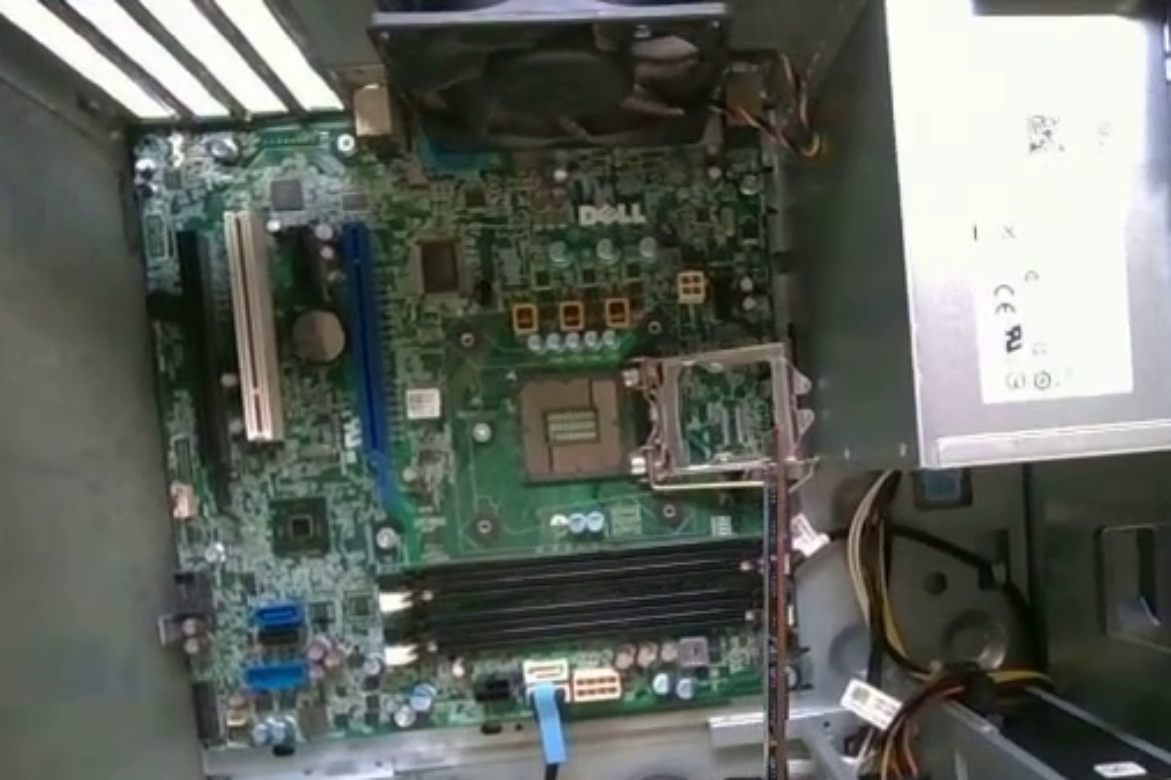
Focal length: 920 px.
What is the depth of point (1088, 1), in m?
0.24
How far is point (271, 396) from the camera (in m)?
0.35
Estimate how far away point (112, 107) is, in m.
0.33
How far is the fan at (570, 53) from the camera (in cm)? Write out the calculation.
Real span ≈ 9.1 cm
Edges: (388, 60), (726, 48)
Apparent span = sqrt((726 - 388)^2 + (60 - 48)^2) = 338 px
Distance from the camera = focal length * real span / apparent span = 920 * 9.1 / 338 = 24.8 cm
